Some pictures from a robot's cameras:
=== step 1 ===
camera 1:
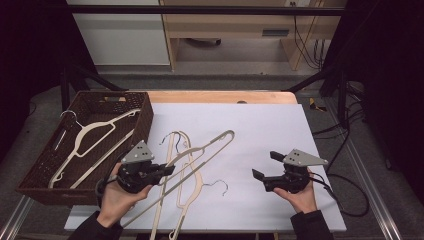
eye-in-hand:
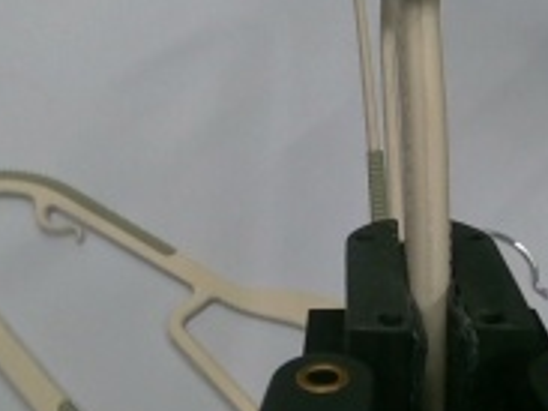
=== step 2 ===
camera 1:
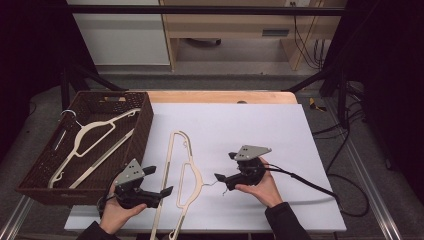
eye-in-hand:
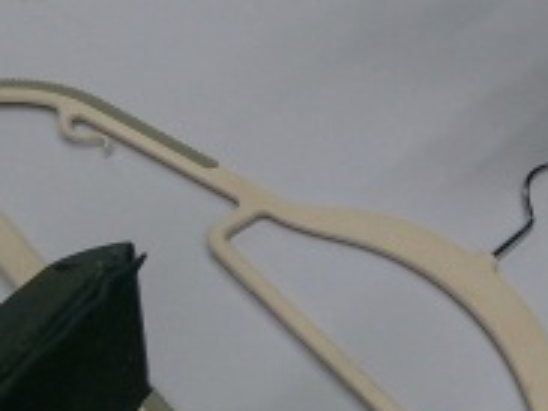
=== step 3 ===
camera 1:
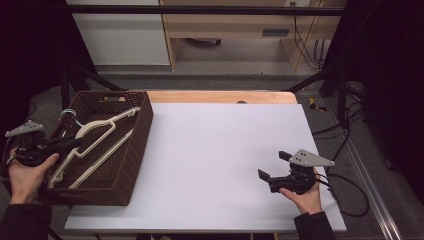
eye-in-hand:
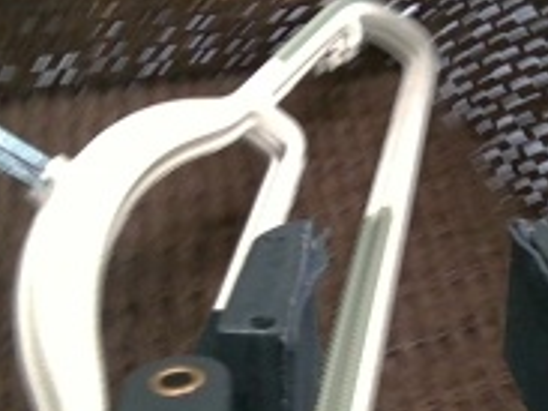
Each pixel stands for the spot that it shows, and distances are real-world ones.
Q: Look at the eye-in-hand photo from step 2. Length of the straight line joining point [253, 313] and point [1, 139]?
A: Best guess: 13.4 centimeters.
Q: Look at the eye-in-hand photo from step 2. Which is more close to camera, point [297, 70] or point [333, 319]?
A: That's point [333, 319].
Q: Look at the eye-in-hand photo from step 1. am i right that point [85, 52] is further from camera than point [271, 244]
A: Yes
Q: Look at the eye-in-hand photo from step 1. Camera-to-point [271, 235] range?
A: The camera is 31.5 centimeters from point [271, 235].
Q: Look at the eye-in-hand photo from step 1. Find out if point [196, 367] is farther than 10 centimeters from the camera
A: Yes
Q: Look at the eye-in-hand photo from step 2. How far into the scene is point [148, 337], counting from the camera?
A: About 21.3 centimeters.
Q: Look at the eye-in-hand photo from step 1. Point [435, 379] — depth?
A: Around 7.8 centimeters.
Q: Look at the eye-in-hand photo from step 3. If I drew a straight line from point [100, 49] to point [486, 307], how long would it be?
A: Roughly 22.3 centimeters.
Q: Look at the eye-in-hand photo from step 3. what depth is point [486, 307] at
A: Close to 27.6 centimeters.
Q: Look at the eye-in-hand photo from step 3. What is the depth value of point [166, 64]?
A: 35.1 centimeters, roughly.
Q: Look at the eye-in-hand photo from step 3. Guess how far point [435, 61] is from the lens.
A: About 36.1 centimeters from the camera.
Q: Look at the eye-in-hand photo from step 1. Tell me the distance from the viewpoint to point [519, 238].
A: Estimated at 31.2 centimeters.
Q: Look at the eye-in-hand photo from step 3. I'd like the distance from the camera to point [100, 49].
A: 33.5 centimeters or so.
